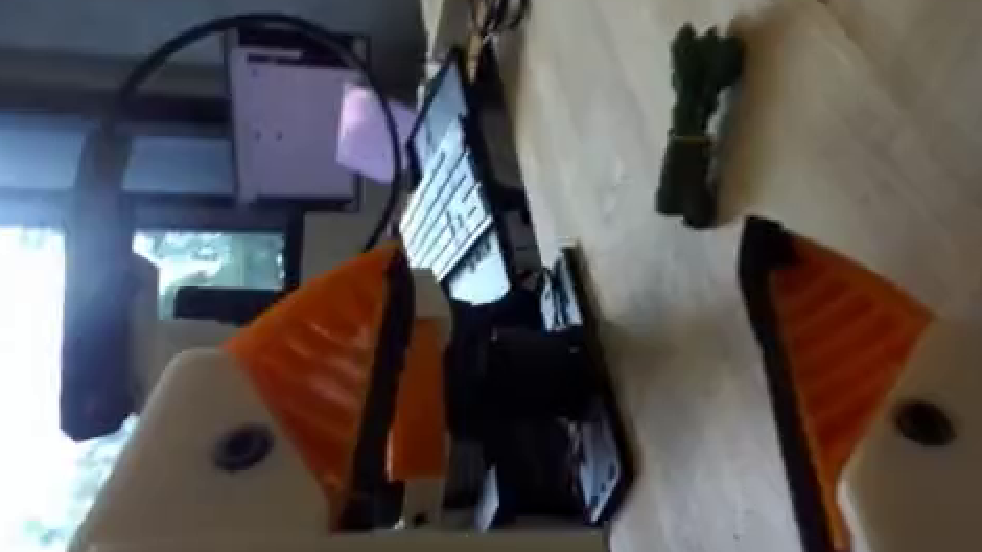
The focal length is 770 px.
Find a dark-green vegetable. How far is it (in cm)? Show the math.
Position in the image: (694, 118)
Opposite edges: (688, 224), (710, 31)
Size in pixels = sqrt((710 - 688)^2 + (224 - 31)^2) = 194 px
Actual size ≈ 10.0 cm
Depth = focal length * actual size / size in pixels = 770 * 10.0 / 194 = 39.7 cm
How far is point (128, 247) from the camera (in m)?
0.371
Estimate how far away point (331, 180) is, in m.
3.278
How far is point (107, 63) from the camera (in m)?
3.786
